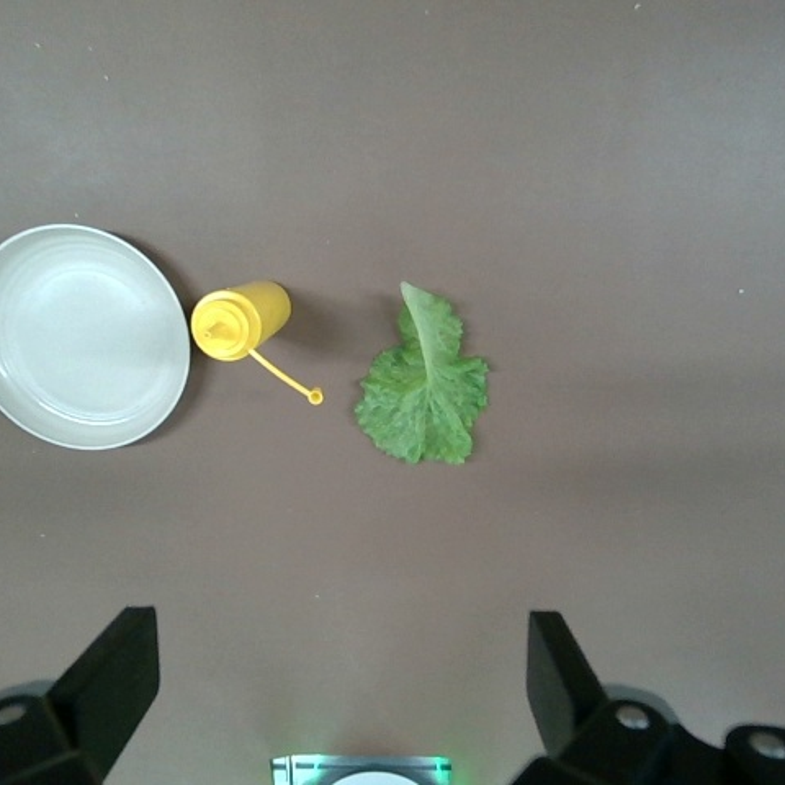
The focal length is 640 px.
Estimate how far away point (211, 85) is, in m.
0.516
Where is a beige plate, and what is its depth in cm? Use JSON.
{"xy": [76, 334], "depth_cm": 56.5}
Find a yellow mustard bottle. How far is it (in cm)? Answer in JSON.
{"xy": [239, 321], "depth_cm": 41.3}
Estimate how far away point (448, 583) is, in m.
0.626
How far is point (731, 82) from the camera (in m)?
0.507
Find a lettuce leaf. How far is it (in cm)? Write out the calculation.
Pixel: (424, 380)
Opposite edges: (399, 458), (457, 314)
Span in the image = √((457 − 399)² + (458 − 314)²) = 155 px
Real span ≈ 14.1 cm
Distance from the camera = focal length × real span / span in the image = 640 × 14.1 / 155 = 58.2 cm
